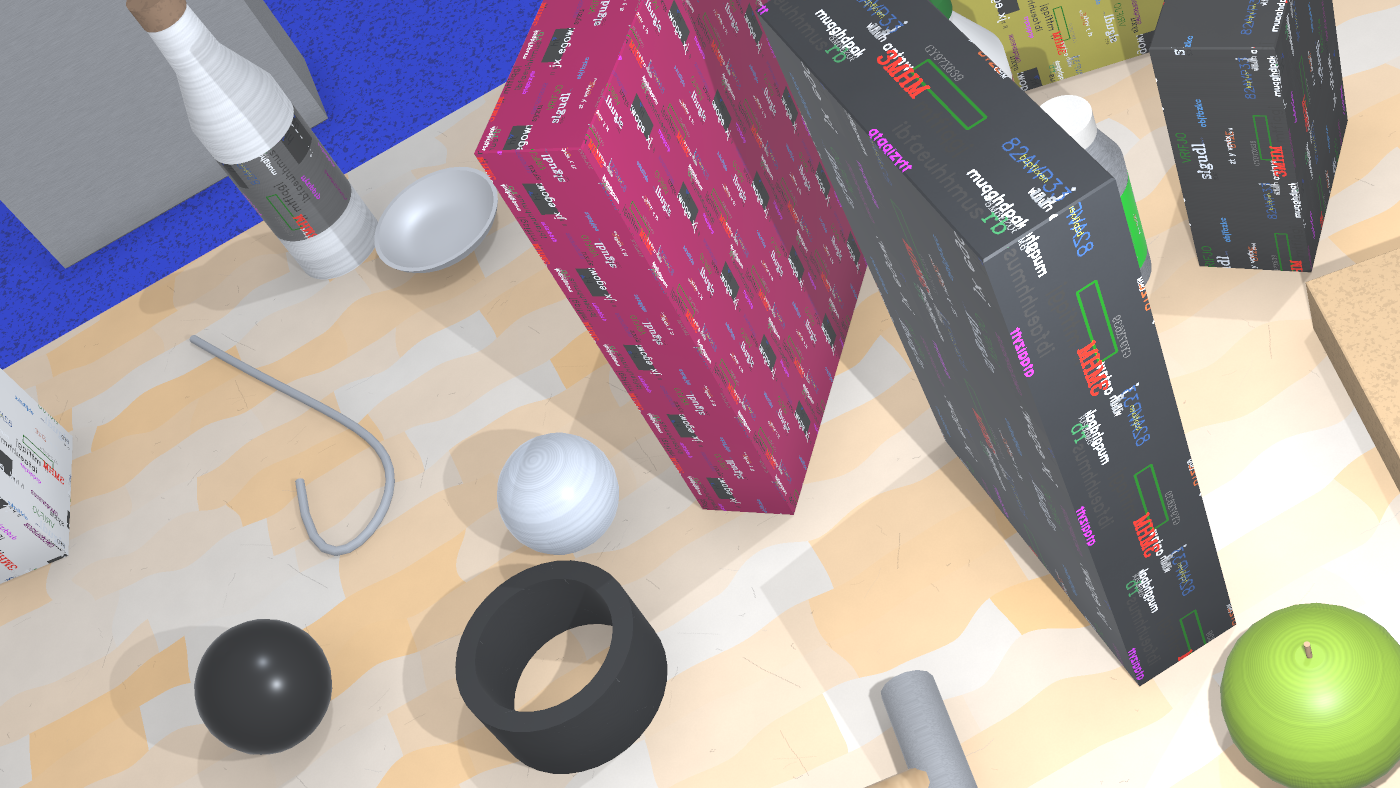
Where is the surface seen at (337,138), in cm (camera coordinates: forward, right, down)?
(235.4, -45.7, -32.2)

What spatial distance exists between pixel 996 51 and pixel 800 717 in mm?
357

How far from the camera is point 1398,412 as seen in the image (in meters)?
0.861

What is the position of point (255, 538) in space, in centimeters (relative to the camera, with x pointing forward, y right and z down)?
(112.9, -26.9, 8.7)

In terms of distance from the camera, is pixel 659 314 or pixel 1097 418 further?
pixel 659 314

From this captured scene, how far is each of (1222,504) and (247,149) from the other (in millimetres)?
623

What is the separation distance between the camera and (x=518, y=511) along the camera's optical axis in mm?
994

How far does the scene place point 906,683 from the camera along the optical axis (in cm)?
88.3

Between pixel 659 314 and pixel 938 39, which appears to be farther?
pixel 659 314

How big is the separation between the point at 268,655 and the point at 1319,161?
60.5cm

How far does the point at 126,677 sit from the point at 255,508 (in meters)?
0.125

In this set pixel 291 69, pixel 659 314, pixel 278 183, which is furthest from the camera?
pixel 291 69

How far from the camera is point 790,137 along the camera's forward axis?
97.9 cm

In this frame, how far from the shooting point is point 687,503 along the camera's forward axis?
1.028 metres

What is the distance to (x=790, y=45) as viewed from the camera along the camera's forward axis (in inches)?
29.09

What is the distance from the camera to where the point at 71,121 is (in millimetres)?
2253

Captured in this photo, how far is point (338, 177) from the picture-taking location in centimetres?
121.6
